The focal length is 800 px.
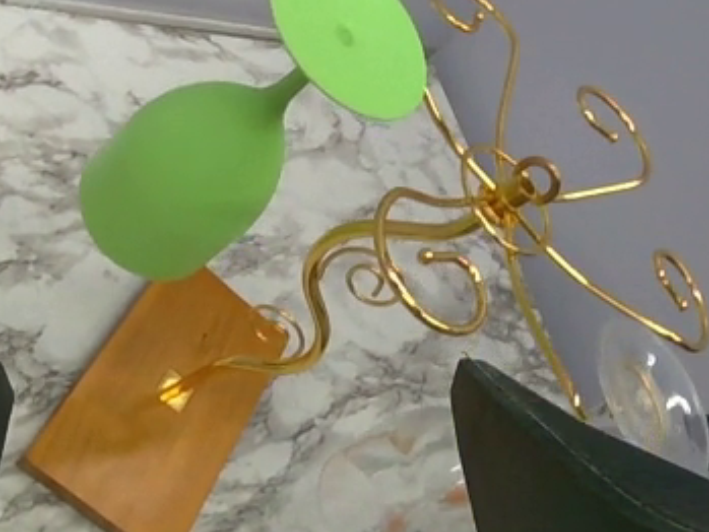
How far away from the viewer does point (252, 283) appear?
0.681 m

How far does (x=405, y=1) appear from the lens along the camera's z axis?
0.921 m

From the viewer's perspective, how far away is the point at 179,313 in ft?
1.945

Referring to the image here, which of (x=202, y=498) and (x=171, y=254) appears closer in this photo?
(x=171, y=254)

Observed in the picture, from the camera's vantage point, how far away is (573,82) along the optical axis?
3.084 feet

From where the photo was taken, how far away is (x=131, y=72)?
69.0 cm

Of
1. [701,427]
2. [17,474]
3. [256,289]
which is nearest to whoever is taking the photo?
[701,427]

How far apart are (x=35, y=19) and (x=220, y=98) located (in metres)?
0.387

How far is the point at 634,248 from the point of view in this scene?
90.7 centimetres

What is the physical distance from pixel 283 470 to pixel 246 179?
1.089 ft

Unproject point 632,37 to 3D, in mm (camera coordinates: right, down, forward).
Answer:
(295, -245, 889)

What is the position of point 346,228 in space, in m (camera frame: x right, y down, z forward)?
(-0.005, -0.019, 0.411)

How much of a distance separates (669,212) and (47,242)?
0.638 meters

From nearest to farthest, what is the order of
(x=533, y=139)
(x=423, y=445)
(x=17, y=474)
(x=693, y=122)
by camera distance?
(x=423, y=445), (x=17, y=474), (x=693, y=122), (x=533, y=139)

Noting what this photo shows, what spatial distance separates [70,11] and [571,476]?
0.688 meters

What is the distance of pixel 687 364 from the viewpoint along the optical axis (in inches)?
34.54

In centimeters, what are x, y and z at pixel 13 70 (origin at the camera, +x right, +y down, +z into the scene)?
(-27.2, -15.6, 60.9)

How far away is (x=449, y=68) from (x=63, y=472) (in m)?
0.755

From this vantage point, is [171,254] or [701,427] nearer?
[701,427]

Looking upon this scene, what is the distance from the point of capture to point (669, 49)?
864mm

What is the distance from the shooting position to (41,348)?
53.0 centimetres

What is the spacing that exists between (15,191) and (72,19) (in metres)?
0.192

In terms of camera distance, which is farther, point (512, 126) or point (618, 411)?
point (512, 126)
